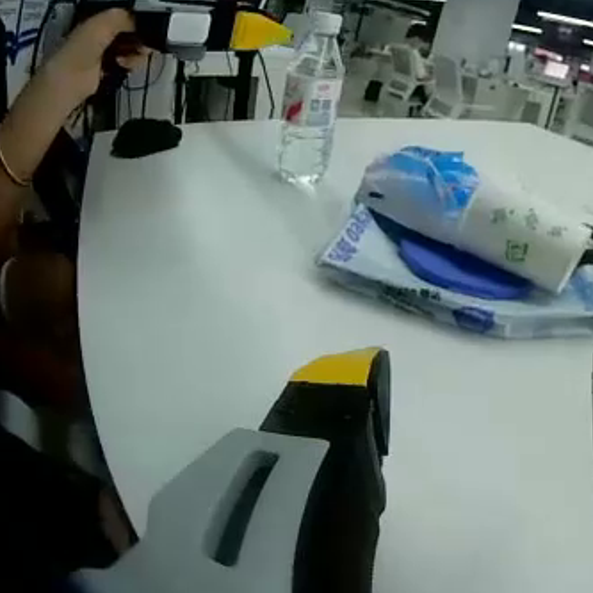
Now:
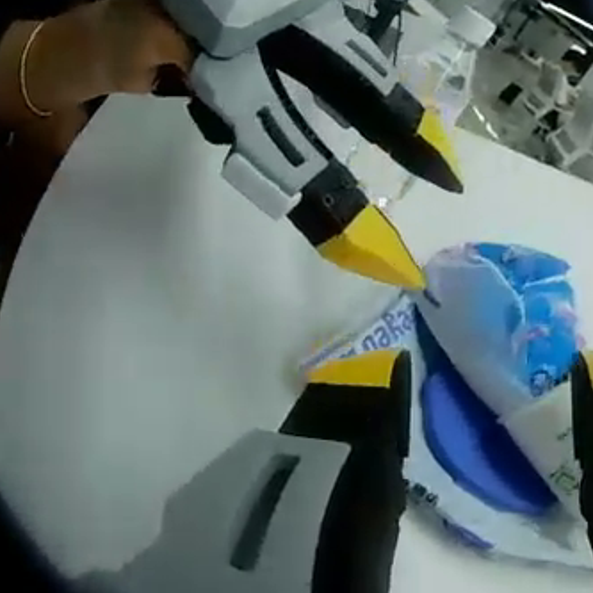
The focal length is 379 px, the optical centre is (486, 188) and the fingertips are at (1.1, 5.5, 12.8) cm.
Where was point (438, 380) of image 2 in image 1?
[407, 242]
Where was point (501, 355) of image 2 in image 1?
[437, 204]
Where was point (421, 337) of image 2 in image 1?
[380, 224]
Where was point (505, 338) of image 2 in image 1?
[433, 190]
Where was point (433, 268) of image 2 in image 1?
[367, 180]
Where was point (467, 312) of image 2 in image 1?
[403, 188]
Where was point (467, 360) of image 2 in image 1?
[418, 219]
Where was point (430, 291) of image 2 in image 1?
[372, 191]
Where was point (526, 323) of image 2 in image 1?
[441, 175]
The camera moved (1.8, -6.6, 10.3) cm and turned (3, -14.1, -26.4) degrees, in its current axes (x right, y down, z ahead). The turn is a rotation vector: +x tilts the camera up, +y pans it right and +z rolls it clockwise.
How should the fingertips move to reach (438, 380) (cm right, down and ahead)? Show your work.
Same point in image 1: (407, 242)
Lens distortion: too large to triangulate
Depth by eye ≈ 19.0 cm
Right of the camera ≈ -2.6 cm
Down from the camera ≈ 10.7 cm
Offset = (right, down, depth) - fingertips = (-2.6, 10.7, 19.0) - (1.1, 5.5, 12.8) = (-3.7, 5.2, 6.2) cm
Between the fingers? no
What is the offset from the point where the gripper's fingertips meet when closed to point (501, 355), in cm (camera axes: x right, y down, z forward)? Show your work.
Same point in image 1: (437, 204)
Lens distortion: too large to triangulate
Depth by eye ≈ 18.7 cm
Right of the camera ≈ 0.8 cm
Down from the camera ≈ 8.9 cm
Offset = (right, down, depth) - fingertips = (0.8, 8.9, 18.7) - (1.1, 5.5, 12.8) = (-0.3, 3.4, 5.9) cm
Between the fingers? no
